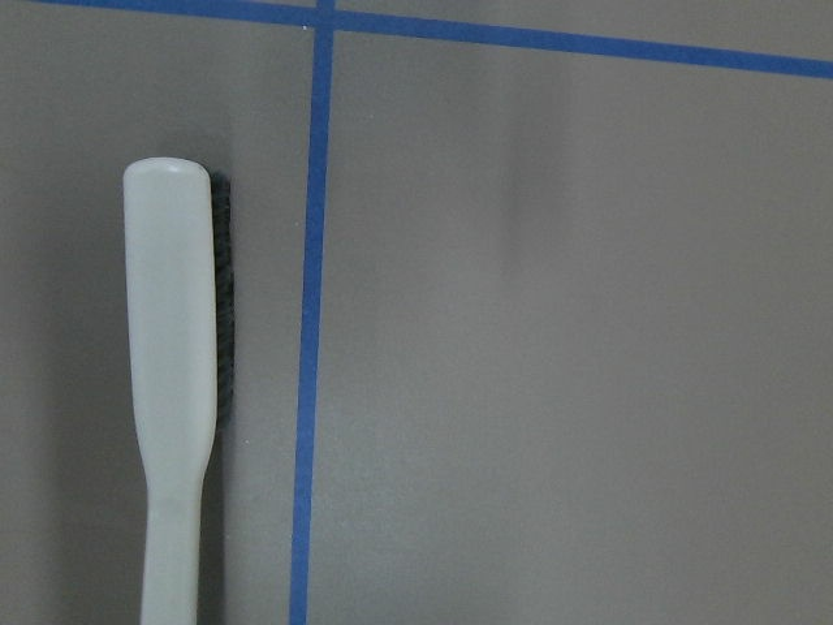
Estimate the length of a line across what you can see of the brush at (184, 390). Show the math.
Actual span ~ 5.4 cm
Endpoints: (132, 392), (231, 389)
Span in pixels = sqrt((231 - 132)**2 + (392 - 389)**2) = 99 px
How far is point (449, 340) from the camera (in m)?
0.340
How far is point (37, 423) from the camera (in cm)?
32.3
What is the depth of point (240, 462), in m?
0.336
